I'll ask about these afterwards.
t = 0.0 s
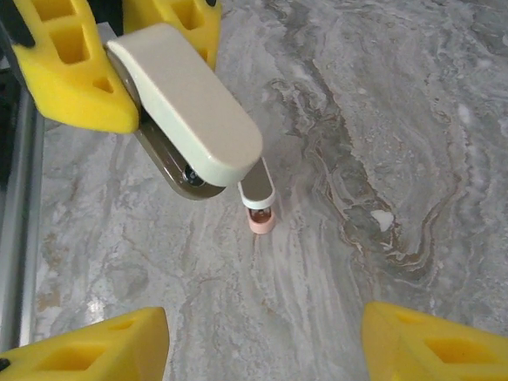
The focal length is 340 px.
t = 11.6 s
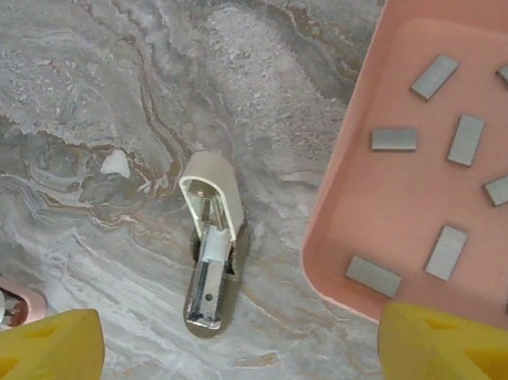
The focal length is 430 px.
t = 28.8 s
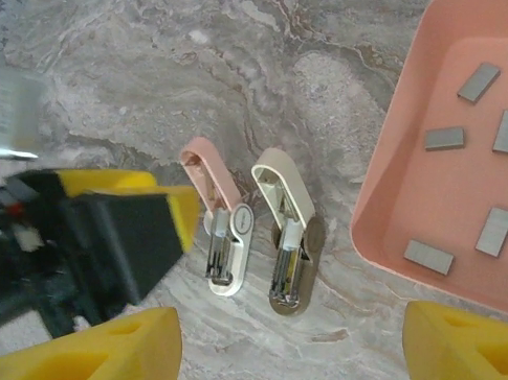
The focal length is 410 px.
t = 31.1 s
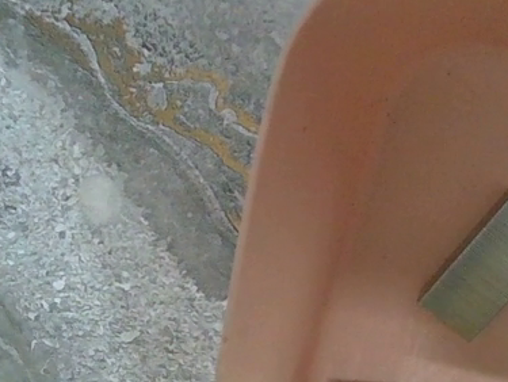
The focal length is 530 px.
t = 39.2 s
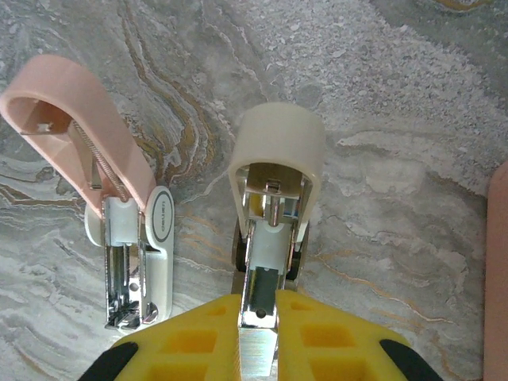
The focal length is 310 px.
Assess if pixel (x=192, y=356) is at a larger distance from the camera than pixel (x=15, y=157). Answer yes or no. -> No
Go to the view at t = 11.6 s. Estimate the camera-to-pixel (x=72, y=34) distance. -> 308 mm
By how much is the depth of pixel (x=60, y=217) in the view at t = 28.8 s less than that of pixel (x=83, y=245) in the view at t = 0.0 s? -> 92 mm
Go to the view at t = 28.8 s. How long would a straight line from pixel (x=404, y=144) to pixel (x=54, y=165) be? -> 396 mm
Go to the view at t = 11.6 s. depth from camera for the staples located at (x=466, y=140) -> 235 mm
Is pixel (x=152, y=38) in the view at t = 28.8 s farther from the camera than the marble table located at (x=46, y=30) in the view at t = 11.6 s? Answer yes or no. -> Yes
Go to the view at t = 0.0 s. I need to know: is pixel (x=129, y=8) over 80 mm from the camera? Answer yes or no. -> Yes
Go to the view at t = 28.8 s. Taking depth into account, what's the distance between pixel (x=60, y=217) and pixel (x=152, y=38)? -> 326 mm
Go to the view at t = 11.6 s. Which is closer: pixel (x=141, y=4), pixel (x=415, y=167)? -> Pixel (x=415, y=167)
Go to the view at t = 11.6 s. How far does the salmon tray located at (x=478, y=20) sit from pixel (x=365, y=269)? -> 155 mm
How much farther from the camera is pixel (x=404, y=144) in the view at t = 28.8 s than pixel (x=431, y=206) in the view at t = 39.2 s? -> 120 mm
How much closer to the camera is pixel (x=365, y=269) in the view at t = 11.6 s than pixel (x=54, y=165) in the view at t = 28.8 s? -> 250 mm
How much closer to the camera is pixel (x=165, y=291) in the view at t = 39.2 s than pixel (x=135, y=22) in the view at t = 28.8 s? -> 368 mm
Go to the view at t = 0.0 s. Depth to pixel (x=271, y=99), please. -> 402 mm
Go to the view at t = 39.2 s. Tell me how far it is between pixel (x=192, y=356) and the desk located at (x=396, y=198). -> 107 mm
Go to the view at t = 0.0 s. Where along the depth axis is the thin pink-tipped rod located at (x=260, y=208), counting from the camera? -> 266 mm
